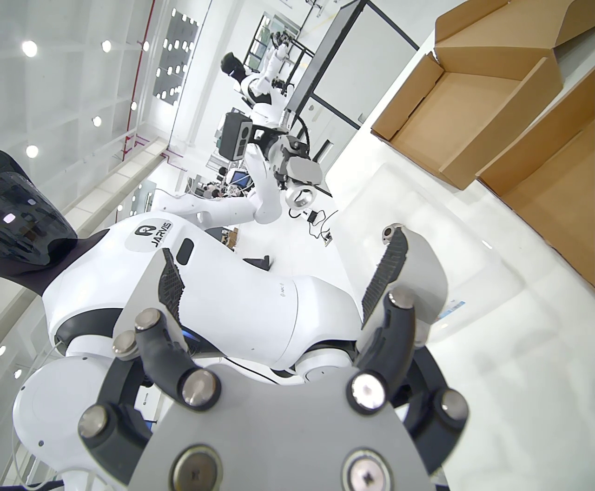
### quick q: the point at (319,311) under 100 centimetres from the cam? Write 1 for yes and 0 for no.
1

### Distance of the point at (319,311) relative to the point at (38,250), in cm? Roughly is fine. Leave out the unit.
54

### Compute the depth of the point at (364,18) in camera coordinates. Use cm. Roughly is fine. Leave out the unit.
77

